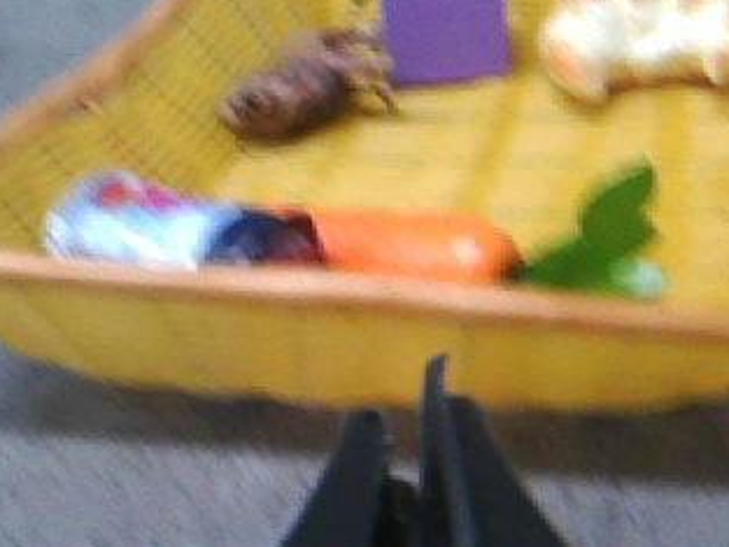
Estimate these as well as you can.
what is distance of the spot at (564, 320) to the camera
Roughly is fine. The depth is 277 millimeters.
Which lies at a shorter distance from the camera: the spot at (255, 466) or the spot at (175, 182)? Pretty sure it's the spot at (255, 466).
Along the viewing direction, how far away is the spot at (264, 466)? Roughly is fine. Estimated at 334 millimeters.
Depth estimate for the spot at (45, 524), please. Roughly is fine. It's roughly 322 millimeters from the lens.
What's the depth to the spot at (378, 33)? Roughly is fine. The depth is 540 millimeters.
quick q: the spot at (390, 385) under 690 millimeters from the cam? yes
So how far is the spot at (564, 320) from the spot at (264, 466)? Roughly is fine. I'd say 105 millimeters.
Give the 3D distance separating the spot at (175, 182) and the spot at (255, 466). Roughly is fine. Roughly 168 millimeters.
